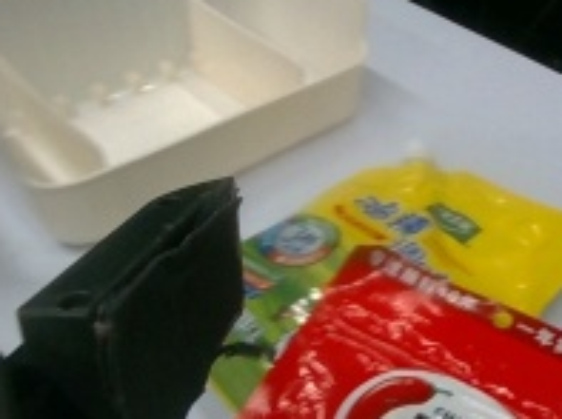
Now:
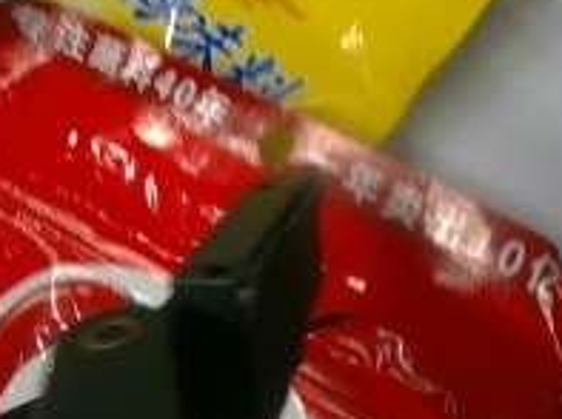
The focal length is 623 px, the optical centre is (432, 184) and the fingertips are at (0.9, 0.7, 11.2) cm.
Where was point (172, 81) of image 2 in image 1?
[446, 290]
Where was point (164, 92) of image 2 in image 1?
[442, 294]
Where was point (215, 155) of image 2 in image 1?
[471, 322]
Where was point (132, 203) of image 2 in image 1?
[430, 343]
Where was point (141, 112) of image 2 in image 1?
[431, 302]
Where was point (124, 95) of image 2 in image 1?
[420, 294]
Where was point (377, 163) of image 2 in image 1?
[551, 329]
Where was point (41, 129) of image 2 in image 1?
[377, 306]
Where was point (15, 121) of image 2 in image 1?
[362, 302]
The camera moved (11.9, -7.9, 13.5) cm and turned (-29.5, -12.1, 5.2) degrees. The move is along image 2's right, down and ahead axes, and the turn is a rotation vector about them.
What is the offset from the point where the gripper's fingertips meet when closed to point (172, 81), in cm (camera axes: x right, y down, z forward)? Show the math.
Match in image 1: (446, 290)
Lens distortion: small
With the camera's turn undone = (446, 290) rotated by (29.5, 12.1, -5.2) degrees = (582, -52)
Shift in x = 582 − 172 = 410 px
Pixels from centre = 582 − 432 = 150 px
Depth = (focal length × move right − pixels from centre × move ahead) ÷ shift = (623 × 11.9 − 150 × 13.5) ÷ 410 = (7413.7 − 2025) ÷ 410 = 5388.7 ÷ 410 = 13.1 cm
Right of the camera = (x − centre x) × depth ÷ focal length = (172 − 432) × 13.1 ÷ 623 = -5.5 cm
Down from the camera = (y − centre y) × depth ÷ focal length = (81 − 184) × 13.1 ÷ 623 = -2.2 cm
From the fingertips = (right, down, depth) − fingertips = (-5.5, -2.2, 13.1) − (0.9, 0.7, 11.2) = (-6.4, -2.9, 1.9) cm
Is that point where the fingertips would close? no
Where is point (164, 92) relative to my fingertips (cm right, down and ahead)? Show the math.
Match in image 1: (442, 294)
Lens distortion: small
With the camera's turn undone = (442, 294) rotated by (29.5, 12.1, -5.2) degrees = (578, -47)
Shift in x = 578 − 164 = 414 px
Pixels from centre = 578 − 432 = 146 px
Depth = (focal length × move right − pixels from centre × move ahead) ÷ shift = (623 × 11.9 − 146 × 13.5) ÷ 414 = (7413.7 − 1971) ÷ 414 = 5442.7 ÷ 414 = 13.1 cm
Right of the camera = (x − centre x) × depth ÷ focal length = (164 − 432) × 13.1 ÷ 623 = -5.6 cm
Down from the camera = (y − centre y) × depth ÷ focal length = (92 − 184) × 13.1 ÷ 623 = -1.9 cm
From the fingertips = (right, down, depth) − fingertips = (-5.6, -1.9, 13.1) − (0.9, 0.7, 11.2) = (-6.5, -2.6, 1.9) cm
Is that point where the fingertips would close? no
